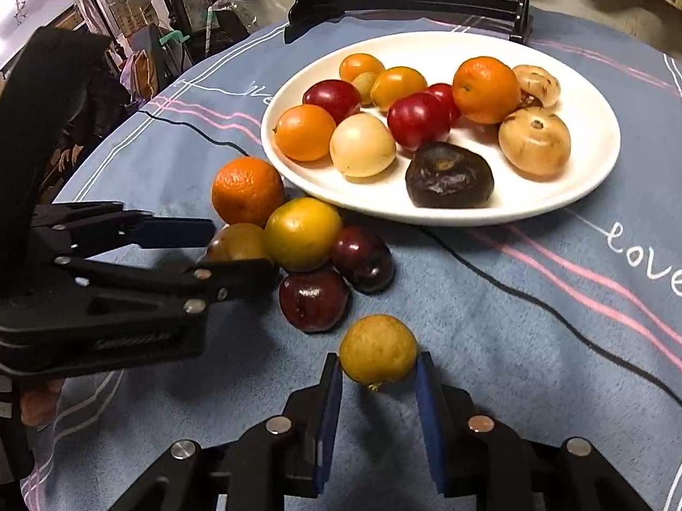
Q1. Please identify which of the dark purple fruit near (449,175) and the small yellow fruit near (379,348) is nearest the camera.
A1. the small yellow fruit

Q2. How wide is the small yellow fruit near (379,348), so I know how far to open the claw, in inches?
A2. 1.1in

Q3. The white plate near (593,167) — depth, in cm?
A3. 14.9cm

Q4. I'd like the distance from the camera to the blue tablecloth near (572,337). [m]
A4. 0.132m

